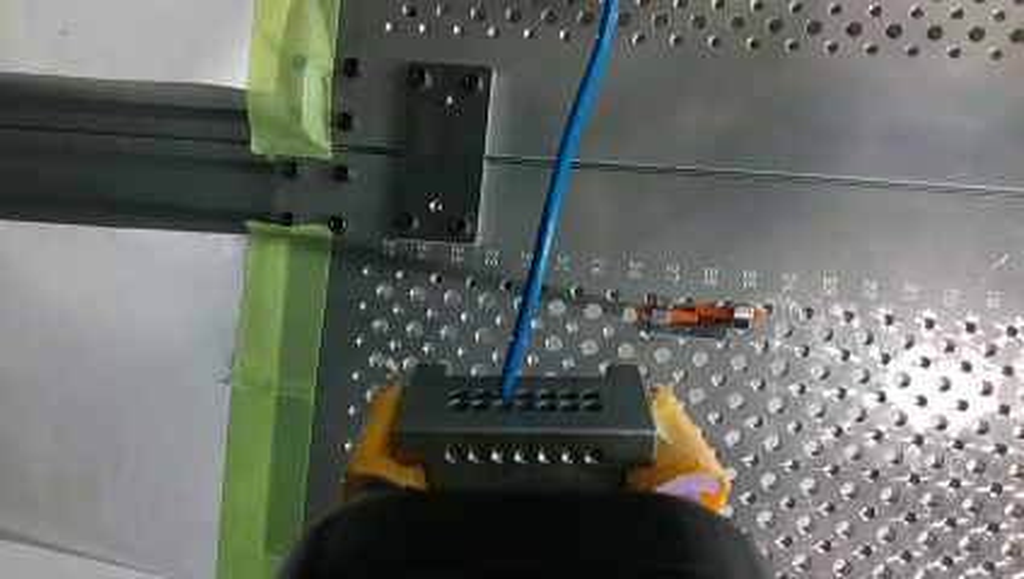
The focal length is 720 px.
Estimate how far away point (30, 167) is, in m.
0.46
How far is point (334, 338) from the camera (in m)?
0.42
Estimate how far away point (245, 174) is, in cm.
43.6
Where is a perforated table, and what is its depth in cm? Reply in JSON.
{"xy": [846, 481], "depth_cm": 38.0}
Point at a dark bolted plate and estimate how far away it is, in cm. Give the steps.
Location: (443, 150)
Opposite edges: (430, 240), (450, 65)
Apparent span = √((450 − 430)² + (240 − 65)²) = 176 px
Physical span ≈ 9.8 cm
Distance = focal length × physical span / apparent span = 720 × 9.8 / 176 = 40.1 cm
